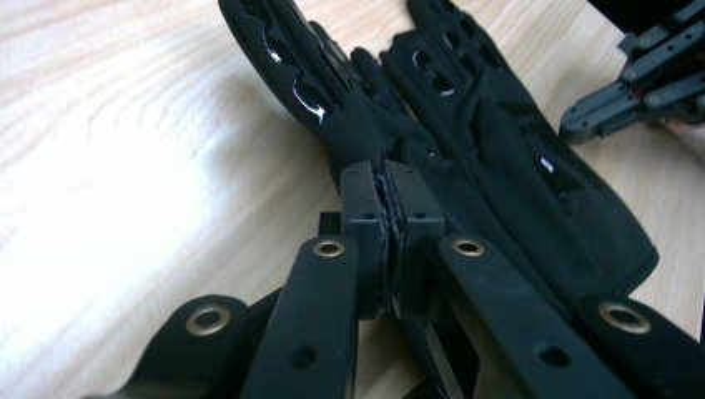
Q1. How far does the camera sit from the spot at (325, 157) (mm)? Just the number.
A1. 167

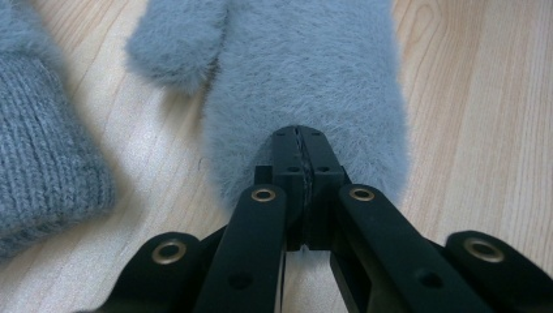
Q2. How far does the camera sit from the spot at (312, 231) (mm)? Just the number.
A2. 84

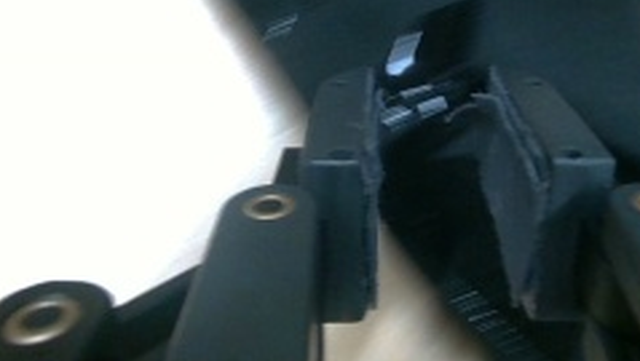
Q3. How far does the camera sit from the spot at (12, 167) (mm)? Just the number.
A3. 132

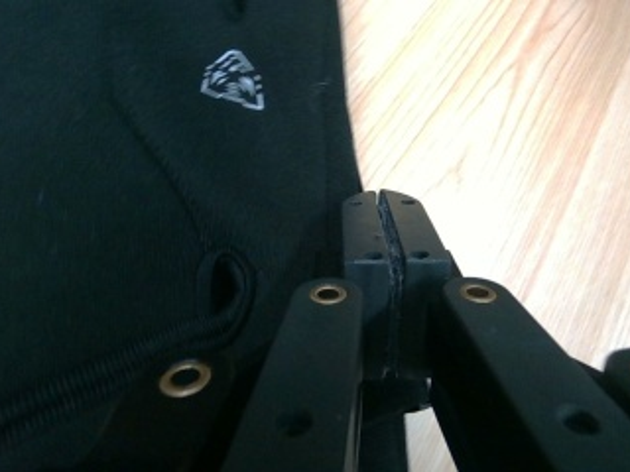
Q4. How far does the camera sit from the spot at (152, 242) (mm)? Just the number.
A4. 97

